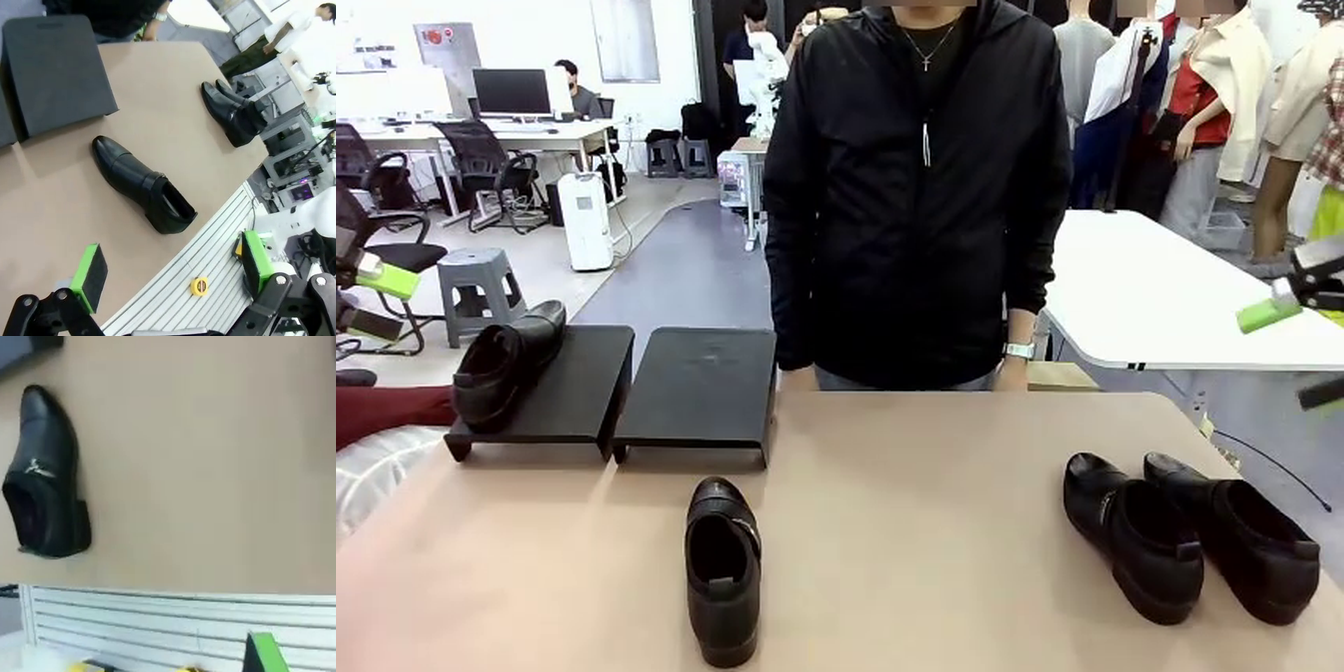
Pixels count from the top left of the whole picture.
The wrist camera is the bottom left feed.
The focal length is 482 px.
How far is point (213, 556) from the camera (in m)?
0.544
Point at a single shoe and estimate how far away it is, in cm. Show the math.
Position in the image: (45, 470)
Edges: (4, 478), (78, 466)
Size in the image = √((78 - 4)² + (478 - 466)²) = 75 px
Actual size ≈ 10.8 cm
Depth = focal length × actual size / size in the image = 482 × 10.8 / 75 = 69.4 cm
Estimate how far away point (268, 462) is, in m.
0.481
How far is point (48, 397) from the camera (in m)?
0.715
